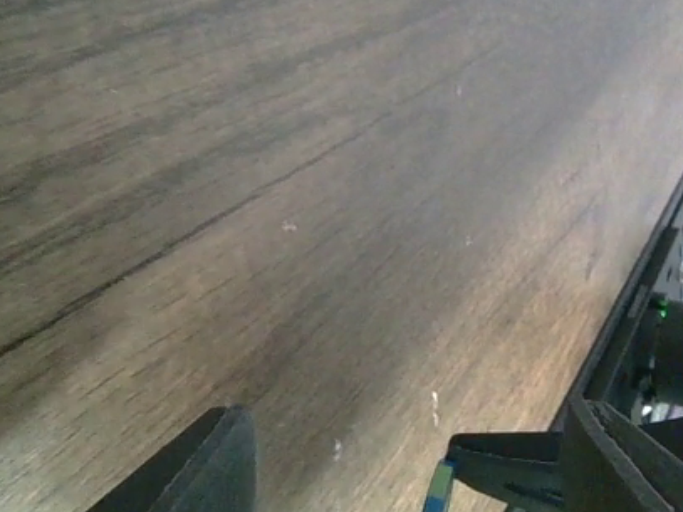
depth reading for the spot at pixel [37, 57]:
10.1 cm
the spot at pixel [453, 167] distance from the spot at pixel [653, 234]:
28.1 cm
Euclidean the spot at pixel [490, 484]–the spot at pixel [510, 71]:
14.7 cm
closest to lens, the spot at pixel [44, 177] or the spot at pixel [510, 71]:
The spot at pixel [44, 177]
